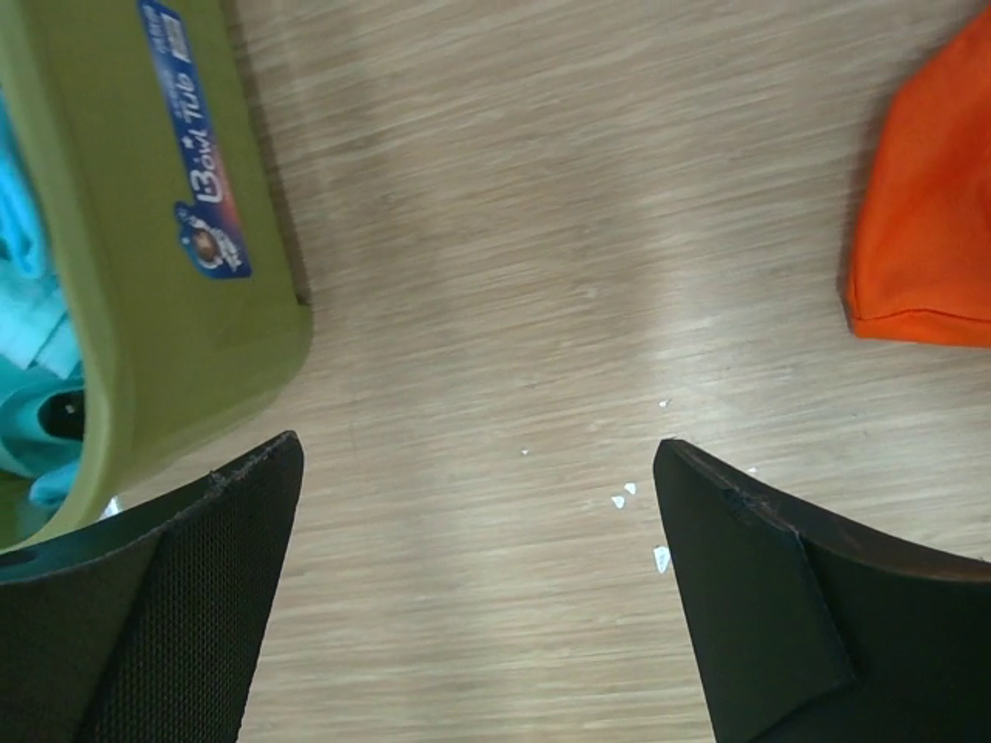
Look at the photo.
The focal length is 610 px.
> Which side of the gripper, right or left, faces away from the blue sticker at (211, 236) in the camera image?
right
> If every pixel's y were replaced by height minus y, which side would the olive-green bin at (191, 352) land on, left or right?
left
